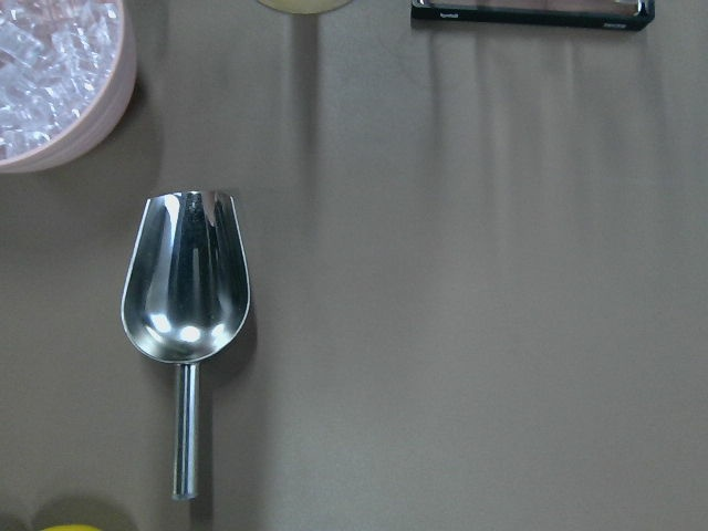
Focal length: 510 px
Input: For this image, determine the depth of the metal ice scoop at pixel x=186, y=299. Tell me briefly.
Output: Estimated at 0.405 metres.
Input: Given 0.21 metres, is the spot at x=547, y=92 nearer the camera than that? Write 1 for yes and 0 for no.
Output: 0
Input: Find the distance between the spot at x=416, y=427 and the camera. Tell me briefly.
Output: 0.421 metres from the camera.
